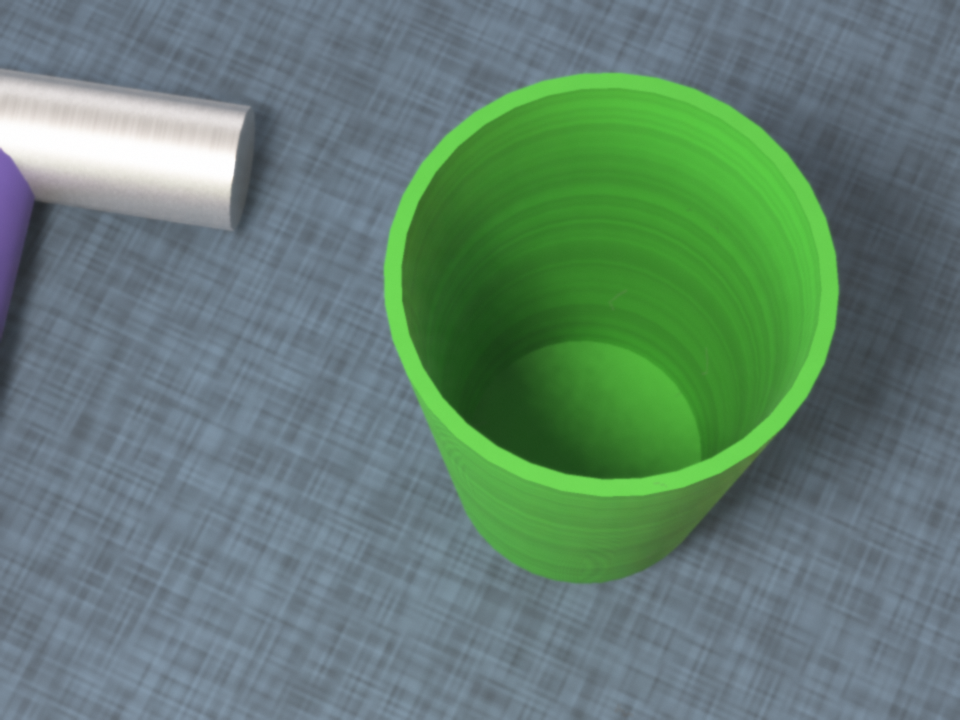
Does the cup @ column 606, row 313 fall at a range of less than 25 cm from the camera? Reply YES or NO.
NO
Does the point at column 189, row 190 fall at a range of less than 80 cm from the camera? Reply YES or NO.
YES
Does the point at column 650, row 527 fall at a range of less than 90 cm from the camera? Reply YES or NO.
YES
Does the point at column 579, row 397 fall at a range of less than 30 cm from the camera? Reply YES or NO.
NO
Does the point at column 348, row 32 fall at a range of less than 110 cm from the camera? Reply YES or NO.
YES
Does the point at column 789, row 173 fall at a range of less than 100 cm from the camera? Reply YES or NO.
YES
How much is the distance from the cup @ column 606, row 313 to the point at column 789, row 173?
9.1 cm
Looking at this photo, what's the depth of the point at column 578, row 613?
53.3 cm
